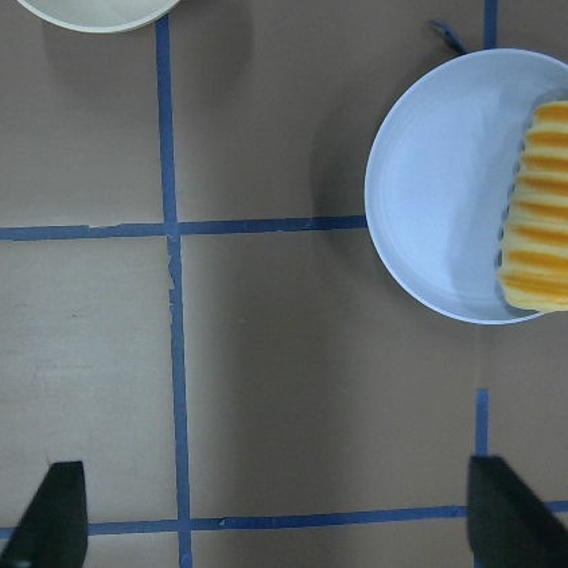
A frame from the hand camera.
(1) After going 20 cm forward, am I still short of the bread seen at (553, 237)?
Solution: yes
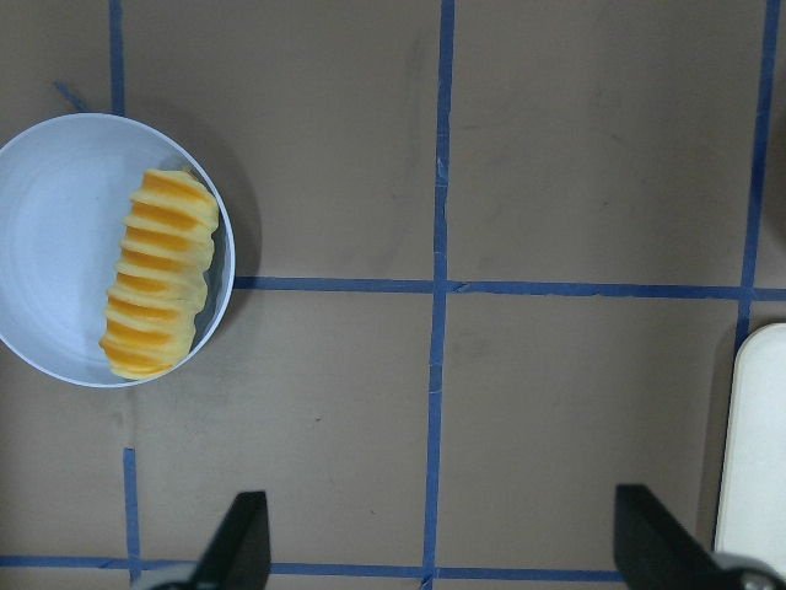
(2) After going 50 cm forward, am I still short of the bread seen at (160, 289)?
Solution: no
